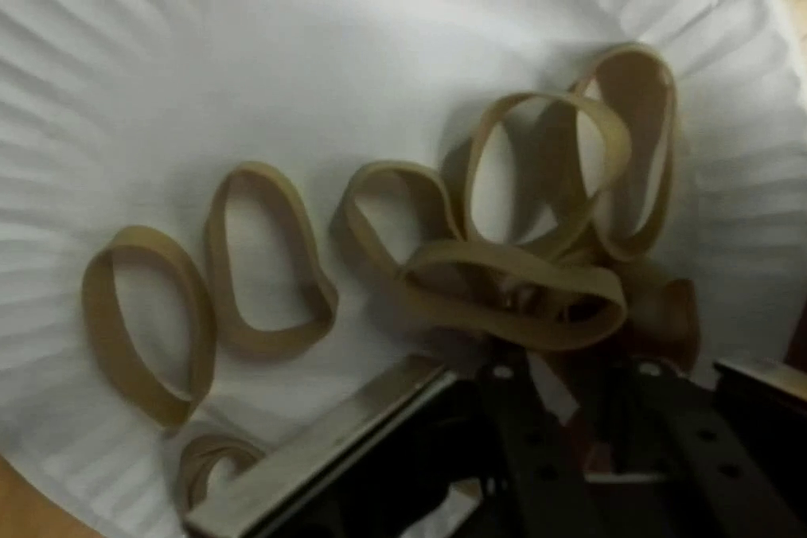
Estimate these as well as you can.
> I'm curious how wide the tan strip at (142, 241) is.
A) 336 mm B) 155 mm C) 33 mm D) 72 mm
C
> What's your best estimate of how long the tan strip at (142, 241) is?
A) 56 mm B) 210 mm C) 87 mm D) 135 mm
A
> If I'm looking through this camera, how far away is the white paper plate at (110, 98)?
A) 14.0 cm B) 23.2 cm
A
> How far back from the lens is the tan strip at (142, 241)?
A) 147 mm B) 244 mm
A
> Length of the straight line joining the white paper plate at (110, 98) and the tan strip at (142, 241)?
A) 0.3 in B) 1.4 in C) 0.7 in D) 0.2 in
B
